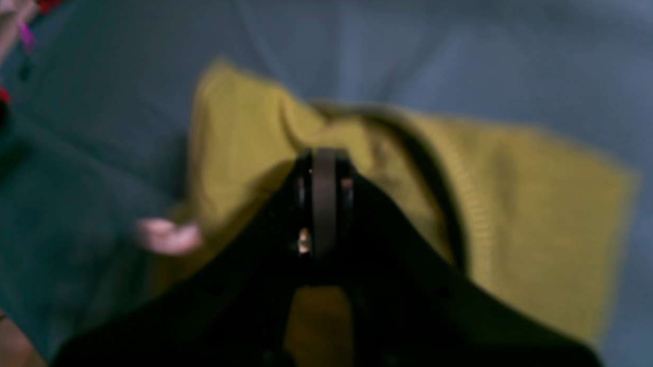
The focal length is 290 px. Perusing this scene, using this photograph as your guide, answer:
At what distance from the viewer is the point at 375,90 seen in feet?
0.663

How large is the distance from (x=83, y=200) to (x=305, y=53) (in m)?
0.224

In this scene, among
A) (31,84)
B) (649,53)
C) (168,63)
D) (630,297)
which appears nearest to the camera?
(630,297)

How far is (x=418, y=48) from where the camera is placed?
0.666 feet

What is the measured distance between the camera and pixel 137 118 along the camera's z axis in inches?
10.18

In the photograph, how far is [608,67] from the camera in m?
0.162

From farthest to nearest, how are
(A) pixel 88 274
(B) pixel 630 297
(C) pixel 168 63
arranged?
(C) pixel 168 63 → (A) pixel 88 274 → (B) pixel 630 297

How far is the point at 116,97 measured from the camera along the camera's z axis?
0.277m

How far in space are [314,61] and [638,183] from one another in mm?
208

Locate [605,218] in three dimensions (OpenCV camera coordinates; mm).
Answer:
(137, 17, 138)

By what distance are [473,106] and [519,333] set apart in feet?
0.533

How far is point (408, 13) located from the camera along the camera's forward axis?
8.46 inches

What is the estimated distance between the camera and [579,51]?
0.170m

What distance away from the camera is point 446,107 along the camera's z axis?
18.3 cm

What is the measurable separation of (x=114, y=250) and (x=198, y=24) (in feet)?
0.698

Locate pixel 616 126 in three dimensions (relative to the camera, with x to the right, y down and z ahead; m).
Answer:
(0.156, -0.031, 0.151)

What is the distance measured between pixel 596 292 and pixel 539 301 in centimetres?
2.8

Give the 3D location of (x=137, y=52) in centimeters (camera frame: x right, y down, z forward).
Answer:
(-18.7, -12.9, 28.6)

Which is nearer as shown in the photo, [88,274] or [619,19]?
[619,19]

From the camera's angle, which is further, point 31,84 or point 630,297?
point 31,84

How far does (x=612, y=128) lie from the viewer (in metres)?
0.151

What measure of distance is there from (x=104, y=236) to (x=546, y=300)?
29.4 cm

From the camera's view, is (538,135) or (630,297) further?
(538,135)
